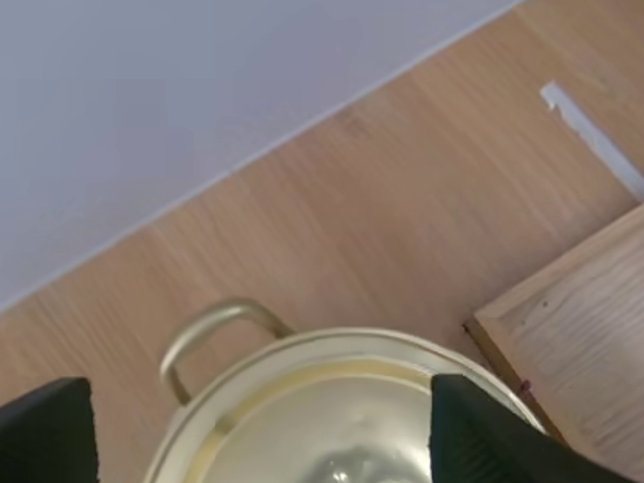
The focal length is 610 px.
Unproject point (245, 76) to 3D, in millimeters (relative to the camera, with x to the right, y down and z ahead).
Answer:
(-37, -80, 295)

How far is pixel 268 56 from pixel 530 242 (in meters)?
0.17

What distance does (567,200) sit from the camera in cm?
34.1

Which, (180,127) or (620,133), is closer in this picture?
(180,127)

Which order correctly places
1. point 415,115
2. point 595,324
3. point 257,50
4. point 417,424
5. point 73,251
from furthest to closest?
point 415,115, point 73,251, point 595,324, point 257,50, point 417,424

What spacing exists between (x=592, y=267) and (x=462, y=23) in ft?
0.55

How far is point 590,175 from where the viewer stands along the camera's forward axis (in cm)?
34.5

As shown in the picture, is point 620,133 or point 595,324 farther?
point 620,133

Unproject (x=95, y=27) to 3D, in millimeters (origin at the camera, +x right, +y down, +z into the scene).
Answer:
(-82, -78, 219)

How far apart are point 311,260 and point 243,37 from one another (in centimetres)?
12.6

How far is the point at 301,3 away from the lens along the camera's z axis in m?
0.27

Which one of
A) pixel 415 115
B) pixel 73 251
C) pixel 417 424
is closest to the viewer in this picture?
pixel 417 424

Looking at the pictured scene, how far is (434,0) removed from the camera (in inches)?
13.14

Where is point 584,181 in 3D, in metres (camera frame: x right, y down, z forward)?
(0.150, -0.034, 0.344)

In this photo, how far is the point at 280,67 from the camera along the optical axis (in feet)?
1.00

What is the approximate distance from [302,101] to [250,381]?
0.17 m

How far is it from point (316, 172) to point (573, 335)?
16.7 centimetres

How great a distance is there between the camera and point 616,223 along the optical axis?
30.9 cm

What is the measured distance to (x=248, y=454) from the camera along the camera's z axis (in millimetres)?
239

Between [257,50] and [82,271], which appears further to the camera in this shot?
[82,271]

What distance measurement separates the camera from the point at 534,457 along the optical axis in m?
0.08

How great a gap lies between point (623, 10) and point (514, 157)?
0.13 meters

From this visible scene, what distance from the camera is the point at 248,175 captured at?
1.178 feet
